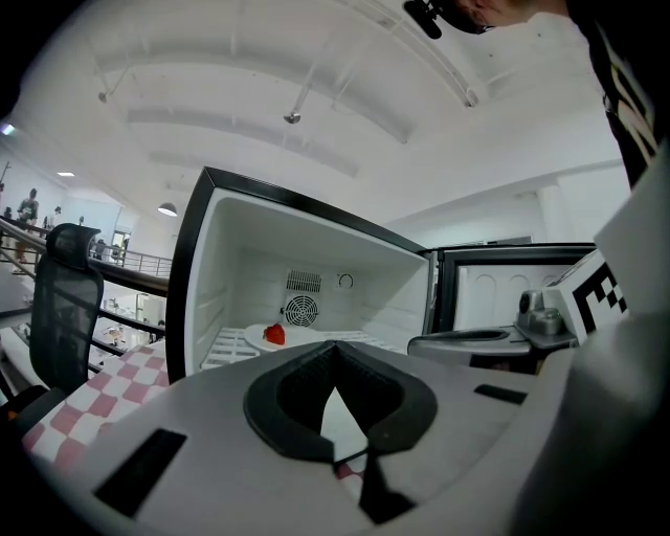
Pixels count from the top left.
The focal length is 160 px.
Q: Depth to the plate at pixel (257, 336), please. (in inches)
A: 9.9 in
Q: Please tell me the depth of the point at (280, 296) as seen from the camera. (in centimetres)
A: 35.3 cm
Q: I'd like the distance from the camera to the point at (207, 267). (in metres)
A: 0.143 m
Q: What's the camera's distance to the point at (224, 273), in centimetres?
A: 22.6 cm
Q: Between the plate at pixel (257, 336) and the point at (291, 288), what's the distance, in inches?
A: 5.6 in
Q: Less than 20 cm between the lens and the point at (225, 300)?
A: No
